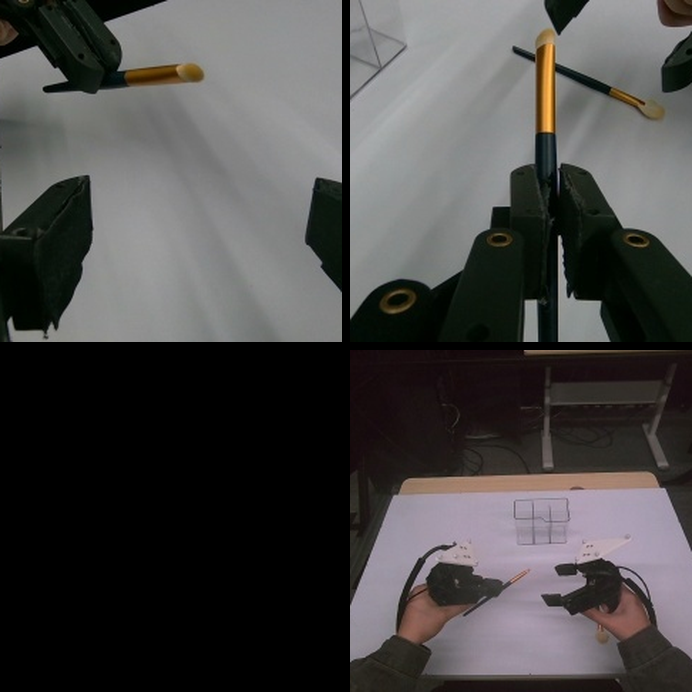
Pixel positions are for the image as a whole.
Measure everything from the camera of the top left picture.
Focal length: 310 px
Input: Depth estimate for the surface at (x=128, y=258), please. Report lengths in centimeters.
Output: The camera is 22 cm from the surface at (x=128, y=258).
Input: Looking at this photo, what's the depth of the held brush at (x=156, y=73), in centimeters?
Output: About 12 cm.
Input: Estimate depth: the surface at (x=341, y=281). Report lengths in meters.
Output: Looks like 0.08 m.
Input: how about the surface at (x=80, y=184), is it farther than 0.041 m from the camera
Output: yes
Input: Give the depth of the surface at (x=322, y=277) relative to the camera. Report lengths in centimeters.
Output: Estimated at 19 cm.
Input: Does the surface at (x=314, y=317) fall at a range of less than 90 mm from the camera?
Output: no
